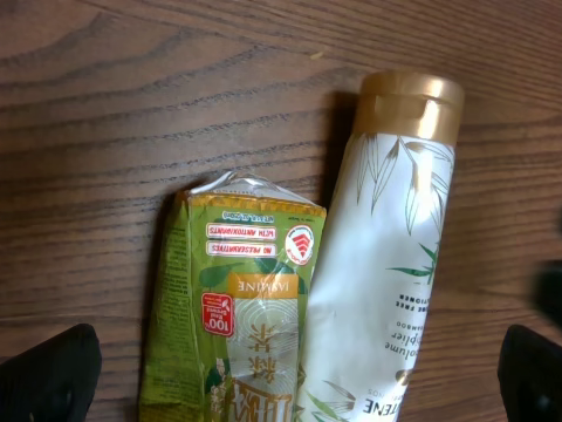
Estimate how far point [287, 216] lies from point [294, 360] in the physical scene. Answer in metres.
Looks like 0.052 metres.

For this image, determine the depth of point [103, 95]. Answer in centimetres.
I'd say 15.4 centimetres.

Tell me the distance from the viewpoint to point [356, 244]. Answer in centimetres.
16.3 centimetres, roughly.

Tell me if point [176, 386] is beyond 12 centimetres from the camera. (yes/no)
yes

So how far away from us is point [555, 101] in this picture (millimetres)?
Somewhere near 266 millimetres.

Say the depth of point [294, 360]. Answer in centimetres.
The depth is 13.8 centimetres.

